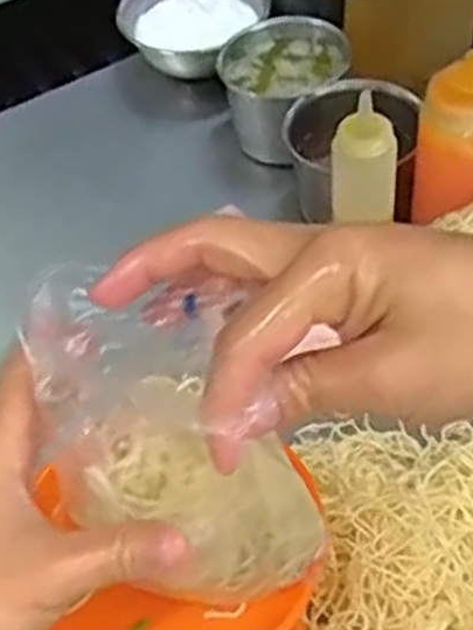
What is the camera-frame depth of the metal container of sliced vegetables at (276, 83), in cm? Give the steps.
Edge pixels: (282, 16), (282, 167)
True span across the line of sight ≈ 14.5 cm
Span in pixels = 167 - 16 = 151 px
Focal length ≈ 900 px
Depth = focal length · true span / span in pixels = 900 · 14.5 / 151 = 86.4 cm
